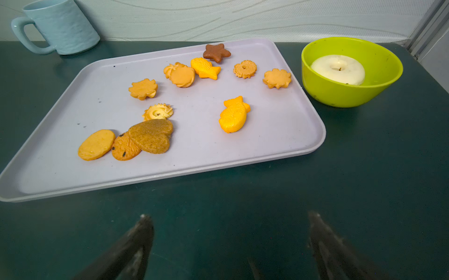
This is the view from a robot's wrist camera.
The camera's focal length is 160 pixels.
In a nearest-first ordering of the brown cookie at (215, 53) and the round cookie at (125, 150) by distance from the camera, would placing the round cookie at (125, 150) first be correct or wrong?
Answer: correct
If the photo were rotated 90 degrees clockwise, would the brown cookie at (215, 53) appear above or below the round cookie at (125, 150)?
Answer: below
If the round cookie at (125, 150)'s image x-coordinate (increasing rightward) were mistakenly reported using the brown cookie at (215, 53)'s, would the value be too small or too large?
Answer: too large
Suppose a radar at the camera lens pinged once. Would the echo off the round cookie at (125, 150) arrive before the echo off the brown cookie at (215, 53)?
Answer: yes
